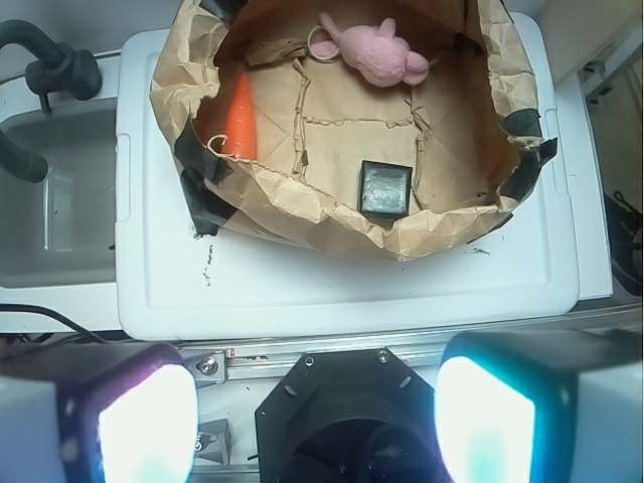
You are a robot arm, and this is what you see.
(1) is the camera less than 10 centimetres away from the brown paper basket at (302, 216)
Return a boolean.
Solution: false
(2) Could you work out the distance between pixel (78, 188) and the brown paper basket at (302, 216)?
Solution: 25.9 centimetres
(3) Compute the depth of pixel (45, 294) in camera coordinates.
Solution: 30.4 centimetres
(4) Find the depth of pixel (225, 379).
Solution: 29.0 centimetres
(5) What is the distance between pixel (139, 187) and pixel (337, 110), measured point to point?
Solution: 19.9 centimetres
(6) In this picture, how far from the camera is pixel (139, 187)?
Solution: 30.6 centimetres
(7) Range to pixel (398, 280)?
Solution: 29.4 centimetres
